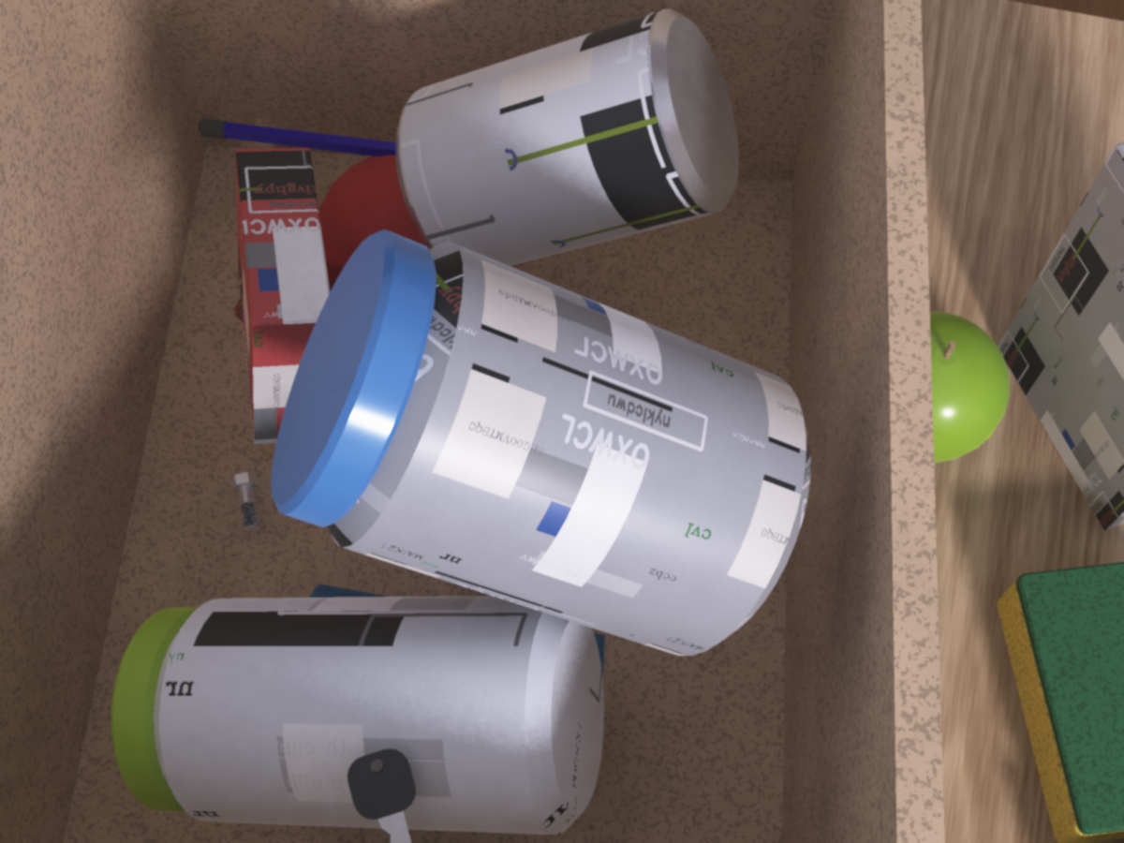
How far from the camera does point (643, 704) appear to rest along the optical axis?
1.945 feet

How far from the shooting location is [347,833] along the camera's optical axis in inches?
22.56

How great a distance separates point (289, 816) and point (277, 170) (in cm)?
23.3

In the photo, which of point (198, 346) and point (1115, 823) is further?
point (198, 346)

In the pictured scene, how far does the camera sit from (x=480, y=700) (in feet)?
1.40

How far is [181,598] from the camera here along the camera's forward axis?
612 millimetres

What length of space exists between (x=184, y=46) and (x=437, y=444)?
1.102 ft

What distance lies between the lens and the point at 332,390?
38.8 centimetres

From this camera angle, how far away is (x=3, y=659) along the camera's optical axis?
0.50m

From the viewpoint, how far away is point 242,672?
450 millimetres

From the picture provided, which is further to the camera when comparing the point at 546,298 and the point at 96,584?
the point at 96,584

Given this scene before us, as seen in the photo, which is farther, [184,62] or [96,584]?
[184,62]

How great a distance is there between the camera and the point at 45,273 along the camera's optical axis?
0.52 m

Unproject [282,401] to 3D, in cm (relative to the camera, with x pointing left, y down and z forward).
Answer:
(10.2, -0.7, 53.8)

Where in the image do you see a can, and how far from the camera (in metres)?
(571, 143), 0.512 metres

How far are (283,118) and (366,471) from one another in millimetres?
346

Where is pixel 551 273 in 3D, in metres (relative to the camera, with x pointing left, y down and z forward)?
(0.005, -0.067, 0.673)

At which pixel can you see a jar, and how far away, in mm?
[541,448], 381 mm

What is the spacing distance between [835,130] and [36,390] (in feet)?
1.00
